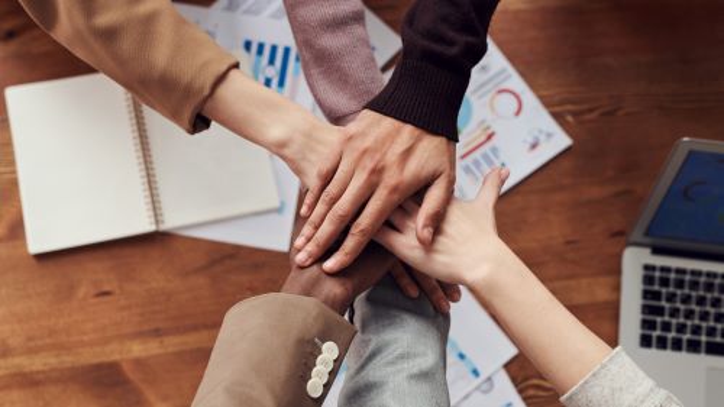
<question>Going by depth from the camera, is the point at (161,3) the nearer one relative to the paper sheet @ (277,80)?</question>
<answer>Yes</answer>
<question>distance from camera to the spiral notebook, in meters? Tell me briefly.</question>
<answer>Looks like 1.49 m.</answer>
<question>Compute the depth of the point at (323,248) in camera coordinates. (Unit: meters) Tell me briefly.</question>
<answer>Roughly 1.32 m from the viewpoint.</answer>
